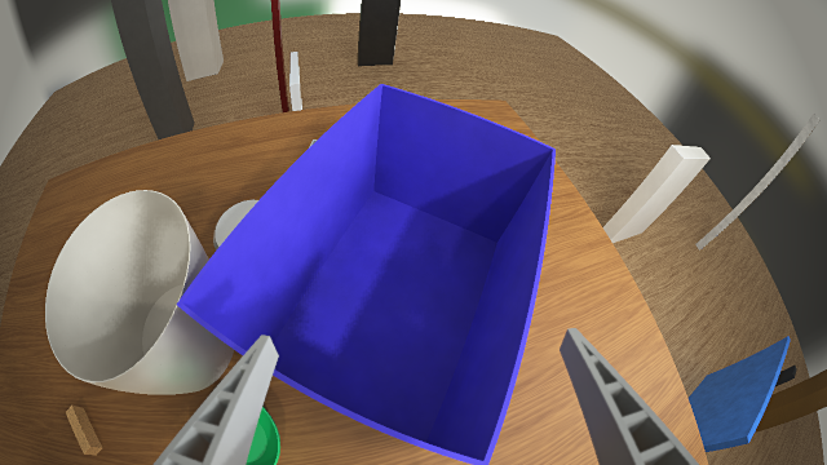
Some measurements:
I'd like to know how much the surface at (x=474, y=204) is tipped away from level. 90 deg.
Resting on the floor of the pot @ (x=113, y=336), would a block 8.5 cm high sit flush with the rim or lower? Yes.
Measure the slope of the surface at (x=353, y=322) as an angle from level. 0 deg.
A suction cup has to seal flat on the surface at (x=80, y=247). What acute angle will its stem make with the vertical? 88 deg.
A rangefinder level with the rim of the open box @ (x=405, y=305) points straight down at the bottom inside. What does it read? 17.3 cm.
